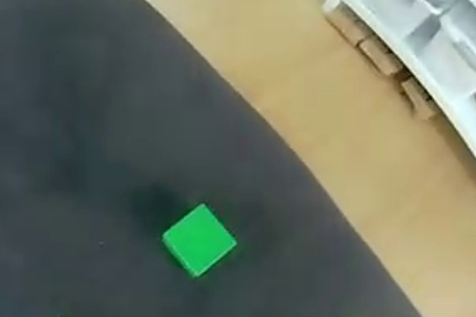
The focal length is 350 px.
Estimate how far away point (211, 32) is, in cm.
114.0
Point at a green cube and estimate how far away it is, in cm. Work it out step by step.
Position in the image: (197, 241)
Opposite edges: (177, 258), (220, 223)
Size in the image = √((220 − 177)² + (258 − 223)²) = 55 px
Actual size ≈ 3.0 cm
Depth = focal length × actual size ÷ size in the image = 350 × 3.0 ÷ 55 = 19.1 cm
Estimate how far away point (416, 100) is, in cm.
114.9
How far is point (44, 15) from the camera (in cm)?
24.8
